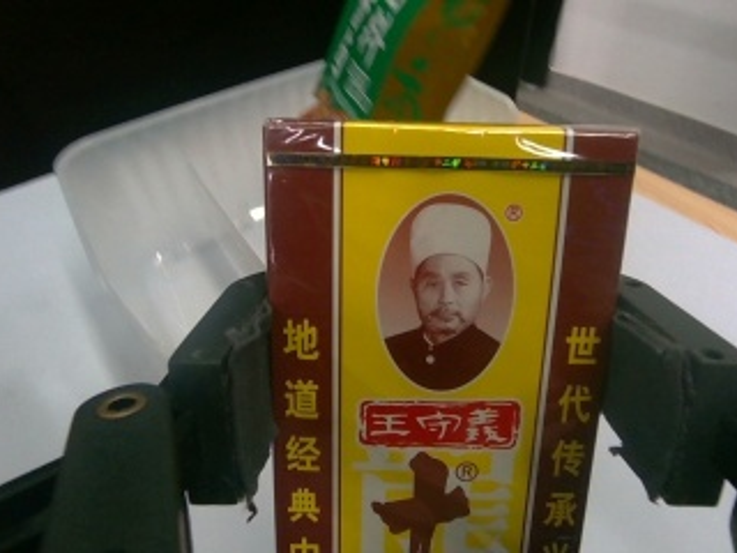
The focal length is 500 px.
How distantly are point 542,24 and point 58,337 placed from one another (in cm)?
186.0

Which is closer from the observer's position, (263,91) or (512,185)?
(512,185)

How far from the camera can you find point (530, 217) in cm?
7.6

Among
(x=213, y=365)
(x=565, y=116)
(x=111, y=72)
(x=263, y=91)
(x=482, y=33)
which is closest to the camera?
(x=213, y=365)

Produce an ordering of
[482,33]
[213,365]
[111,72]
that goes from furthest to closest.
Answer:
1. [111,72]
2. [482,33]
3. [213,365]

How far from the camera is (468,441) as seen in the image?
85 millimetres

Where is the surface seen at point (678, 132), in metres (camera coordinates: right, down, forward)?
(0.992, -0.461, 1.553)

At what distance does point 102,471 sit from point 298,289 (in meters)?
0.04

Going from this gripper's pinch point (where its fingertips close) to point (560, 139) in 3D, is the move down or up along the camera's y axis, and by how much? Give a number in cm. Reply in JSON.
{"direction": "up", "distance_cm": 2.7}

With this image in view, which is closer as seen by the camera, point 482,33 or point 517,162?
point 517,162

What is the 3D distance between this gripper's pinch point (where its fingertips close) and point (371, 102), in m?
0.14

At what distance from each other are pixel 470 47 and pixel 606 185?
0.486ft

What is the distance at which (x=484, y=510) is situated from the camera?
8.7cm

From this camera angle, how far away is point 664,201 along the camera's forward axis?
0.38 metres

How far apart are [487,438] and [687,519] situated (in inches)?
7.37

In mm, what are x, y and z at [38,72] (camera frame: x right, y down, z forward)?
(-679, -420, 1050)

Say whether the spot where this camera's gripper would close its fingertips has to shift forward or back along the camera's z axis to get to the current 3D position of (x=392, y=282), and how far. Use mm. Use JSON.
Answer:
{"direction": "back", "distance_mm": 32}

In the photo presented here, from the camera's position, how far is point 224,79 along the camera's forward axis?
1310mm

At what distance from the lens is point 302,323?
0.268ft

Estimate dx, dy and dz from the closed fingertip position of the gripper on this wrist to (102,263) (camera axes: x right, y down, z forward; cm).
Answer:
(-14.1, -1.3, 13.3)

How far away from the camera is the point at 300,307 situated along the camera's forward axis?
8.1 cm

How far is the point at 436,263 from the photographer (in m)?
0.08

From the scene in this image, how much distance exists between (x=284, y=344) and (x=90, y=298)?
0.979 feet

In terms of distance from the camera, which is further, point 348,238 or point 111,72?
point 111,72

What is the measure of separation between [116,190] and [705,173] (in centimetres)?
162.0

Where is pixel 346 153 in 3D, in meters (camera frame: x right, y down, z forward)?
(-0.003, -0.018, 0.075)

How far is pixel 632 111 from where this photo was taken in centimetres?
164.5
